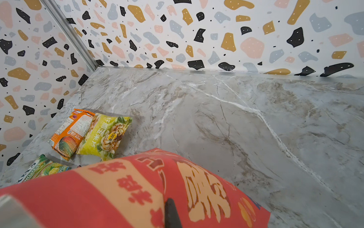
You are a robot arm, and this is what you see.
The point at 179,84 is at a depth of 536 mm.
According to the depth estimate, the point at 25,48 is 543 mm from the camera.
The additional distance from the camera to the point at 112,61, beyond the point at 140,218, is 657 mm.
